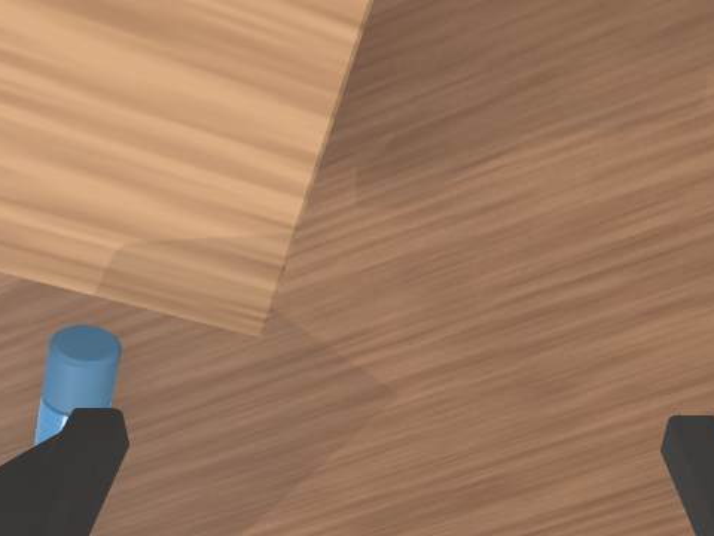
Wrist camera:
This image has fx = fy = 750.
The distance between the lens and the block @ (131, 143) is 3.2 in.
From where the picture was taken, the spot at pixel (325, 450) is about 6.6 in away.
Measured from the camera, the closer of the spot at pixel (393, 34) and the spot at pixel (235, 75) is the spot at pixel (235, 75).
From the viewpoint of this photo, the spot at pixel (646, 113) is 5.1 in away.
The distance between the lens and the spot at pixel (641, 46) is 4.9 in.
